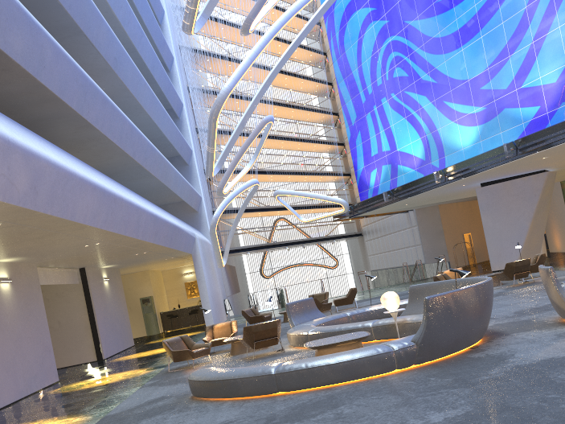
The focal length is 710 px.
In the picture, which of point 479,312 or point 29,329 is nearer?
point 479,312

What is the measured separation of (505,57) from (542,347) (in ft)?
64.5

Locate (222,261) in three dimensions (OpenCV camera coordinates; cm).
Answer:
(-304, 252, 3581)

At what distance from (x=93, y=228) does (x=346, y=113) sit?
27928 millimetres

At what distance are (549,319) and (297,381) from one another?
521cm

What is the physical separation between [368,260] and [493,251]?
1069 inches

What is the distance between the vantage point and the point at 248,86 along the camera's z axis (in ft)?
165

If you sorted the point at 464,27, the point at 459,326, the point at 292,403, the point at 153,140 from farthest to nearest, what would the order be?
the point at 153,140 > the point at 464,27 > the point at 459,326 > the point at 292,403

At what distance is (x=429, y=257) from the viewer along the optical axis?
45.5 meters

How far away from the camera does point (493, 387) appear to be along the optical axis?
7.86 meters

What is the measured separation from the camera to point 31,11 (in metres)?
17.8

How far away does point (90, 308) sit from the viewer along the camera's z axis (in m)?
25.7

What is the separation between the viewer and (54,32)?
19304 mm

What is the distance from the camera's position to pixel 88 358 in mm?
25576

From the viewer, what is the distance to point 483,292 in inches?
436

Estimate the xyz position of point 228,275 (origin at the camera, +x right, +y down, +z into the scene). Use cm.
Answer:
(-352, 416, 4640)

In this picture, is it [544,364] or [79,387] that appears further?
[79,387]

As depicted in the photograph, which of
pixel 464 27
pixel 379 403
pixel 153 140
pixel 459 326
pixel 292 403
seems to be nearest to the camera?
pixel 379 403

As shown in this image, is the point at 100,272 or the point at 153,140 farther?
the point at 153,140

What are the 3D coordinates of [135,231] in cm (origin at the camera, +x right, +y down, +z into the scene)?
(-388, 52, 1882)

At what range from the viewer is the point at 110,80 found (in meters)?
24.2

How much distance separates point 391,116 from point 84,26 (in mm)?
20991

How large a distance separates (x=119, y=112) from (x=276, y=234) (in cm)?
3104
